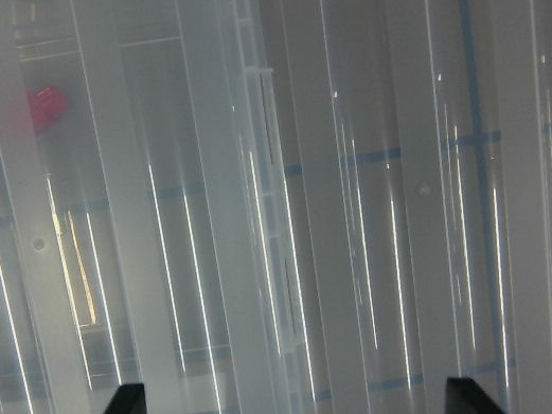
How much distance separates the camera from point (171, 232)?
48.3 cm

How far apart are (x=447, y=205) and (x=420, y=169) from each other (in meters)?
0.05

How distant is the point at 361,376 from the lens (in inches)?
20.36

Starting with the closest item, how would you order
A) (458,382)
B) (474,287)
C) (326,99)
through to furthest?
(458,382), (326,99), (474,287)

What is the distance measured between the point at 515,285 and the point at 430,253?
0.10 metres

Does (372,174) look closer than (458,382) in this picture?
No

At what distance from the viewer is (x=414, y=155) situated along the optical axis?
492 millimetres

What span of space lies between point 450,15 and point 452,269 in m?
0.25

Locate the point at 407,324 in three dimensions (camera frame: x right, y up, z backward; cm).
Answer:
(13.6, -12.2, -51.4)

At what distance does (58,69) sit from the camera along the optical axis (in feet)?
1.50

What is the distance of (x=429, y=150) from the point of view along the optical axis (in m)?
0.49

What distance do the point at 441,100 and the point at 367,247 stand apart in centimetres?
16.1

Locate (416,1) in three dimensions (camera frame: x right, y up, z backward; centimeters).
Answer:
(13.3, 19.5, -47.4)

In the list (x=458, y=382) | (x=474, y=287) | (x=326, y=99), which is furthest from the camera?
(x=474, y=287)

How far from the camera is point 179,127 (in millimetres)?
471

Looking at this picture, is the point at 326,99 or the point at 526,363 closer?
the point at 326,99

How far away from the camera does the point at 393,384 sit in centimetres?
52.1

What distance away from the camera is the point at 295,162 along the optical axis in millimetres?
485

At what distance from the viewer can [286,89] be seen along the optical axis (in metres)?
0.48

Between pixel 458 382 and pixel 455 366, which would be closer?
pixel 458 382

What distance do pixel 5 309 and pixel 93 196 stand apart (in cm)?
14.7

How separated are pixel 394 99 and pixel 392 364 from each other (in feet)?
0.89

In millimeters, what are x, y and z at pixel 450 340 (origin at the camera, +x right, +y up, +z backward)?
(182, -139, -519)
